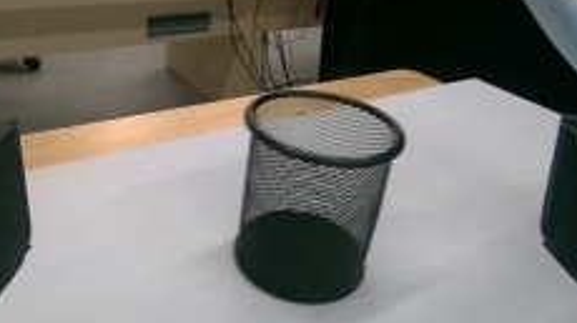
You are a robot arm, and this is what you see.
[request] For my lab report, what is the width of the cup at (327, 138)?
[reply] Best guess: 0.075 m.
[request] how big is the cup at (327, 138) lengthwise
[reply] 0.125 m or so.
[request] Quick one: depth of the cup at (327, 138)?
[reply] Depth: 0.344 m.
